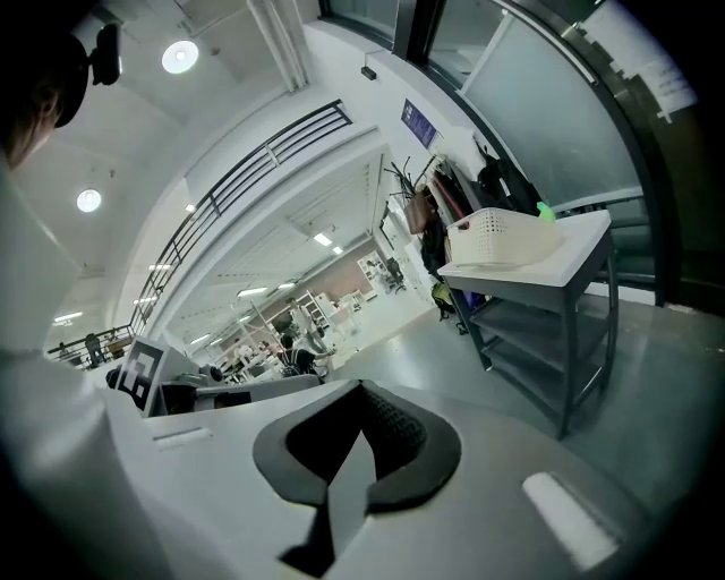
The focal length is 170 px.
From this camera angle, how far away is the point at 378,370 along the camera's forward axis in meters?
1.96

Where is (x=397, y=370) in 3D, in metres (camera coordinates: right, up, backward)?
(0.359, -0.825, -1.738)

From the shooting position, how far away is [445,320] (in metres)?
2.05

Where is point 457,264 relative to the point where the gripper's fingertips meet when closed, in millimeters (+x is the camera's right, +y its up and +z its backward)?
(341, 159, -458)

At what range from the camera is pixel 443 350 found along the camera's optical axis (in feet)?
5.05

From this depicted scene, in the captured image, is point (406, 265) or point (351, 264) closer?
point (406, 265)

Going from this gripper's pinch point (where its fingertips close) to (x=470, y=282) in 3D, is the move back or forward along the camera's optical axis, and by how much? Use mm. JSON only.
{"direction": "forward", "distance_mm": 557}

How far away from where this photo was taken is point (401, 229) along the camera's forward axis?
2567 mm

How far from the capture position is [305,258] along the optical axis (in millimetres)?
4535

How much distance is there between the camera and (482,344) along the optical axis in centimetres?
95.8

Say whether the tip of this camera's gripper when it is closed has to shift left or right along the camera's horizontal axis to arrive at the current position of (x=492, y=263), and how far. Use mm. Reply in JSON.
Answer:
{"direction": "right", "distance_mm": 346}

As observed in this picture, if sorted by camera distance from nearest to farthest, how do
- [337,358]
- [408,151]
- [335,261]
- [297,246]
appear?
[408,151]
[337,358]
[297,246]
[335,261]

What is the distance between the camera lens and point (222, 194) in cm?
214.7

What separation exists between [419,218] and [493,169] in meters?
0.68

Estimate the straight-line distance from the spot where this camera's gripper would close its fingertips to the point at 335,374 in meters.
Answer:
2.82

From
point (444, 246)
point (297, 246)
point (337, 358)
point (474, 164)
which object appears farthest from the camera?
point (297, 246)

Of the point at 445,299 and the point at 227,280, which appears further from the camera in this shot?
the point at 227,280

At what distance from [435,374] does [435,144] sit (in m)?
2.05

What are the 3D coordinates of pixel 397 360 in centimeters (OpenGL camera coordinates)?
(39.7, -79.1, -194.5)

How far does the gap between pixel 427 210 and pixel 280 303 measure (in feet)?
15.07

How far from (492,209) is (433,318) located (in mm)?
2185

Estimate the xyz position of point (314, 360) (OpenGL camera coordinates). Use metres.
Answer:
(-0.760, -1.028, -2.501)

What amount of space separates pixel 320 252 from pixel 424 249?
358.0 centimetres

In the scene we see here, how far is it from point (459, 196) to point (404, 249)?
1550mm

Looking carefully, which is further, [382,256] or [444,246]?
[382,256]

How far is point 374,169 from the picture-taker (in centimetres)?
275.8

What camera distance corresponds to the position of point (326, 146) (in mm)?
1856
